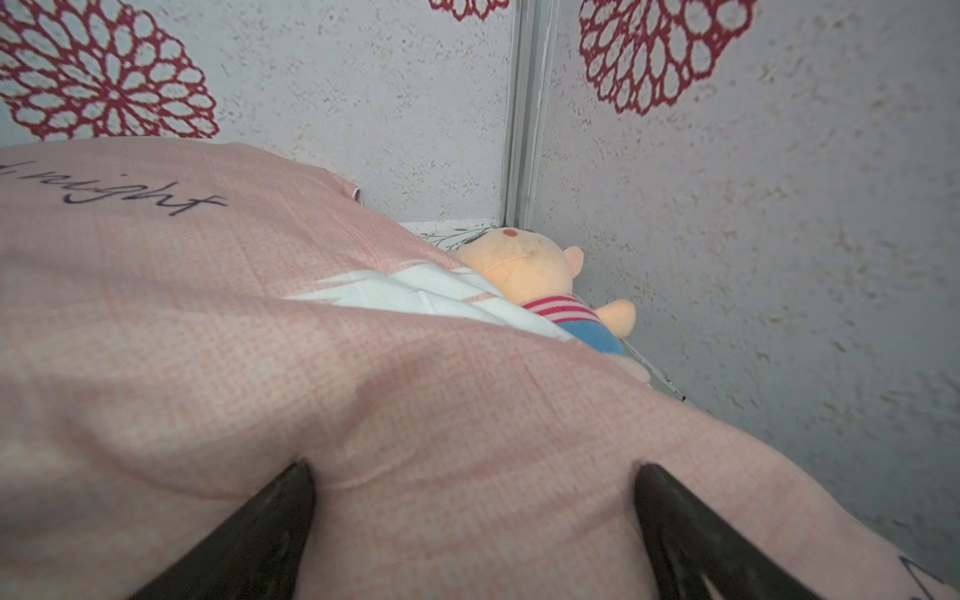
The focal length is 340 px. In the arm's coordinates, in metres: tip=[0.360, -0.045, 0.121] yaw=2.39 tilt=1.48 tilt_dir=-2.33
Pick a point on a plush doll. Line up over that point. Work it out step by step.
Plush doll: at (539, 275)
Spot straight below the gripper: (478, 487)
Gap right in the picture ~ 0.043 m
Gap up in the picture ~ 0.153 m
Picture right, in the arm's axes = (cos(yaw), sin(yaw)) = (cos(2.39), sin(2.39)) = (-0.731, 0.683)
Picture up, in the arm's axes = (-sin(yaw), cos(yaw)) = (-0.683, -0.731)
Move = gap right * picture right + gap up * picture up = 0.043 * (-0.731, 0.683) + 0.153 * (-0.683, -0.731) = (-0.136, -0.082) m
New position = tip + move = (0.360, -0.045) + (-0.136, -0.082) = (0.224, -0.127) m
Length of the move = sqrt((-0.136)**2 + (-0.082)**2) = 0.159 m
Lined up already (within 0.02 m)? 0.159 >= 0.02, so no
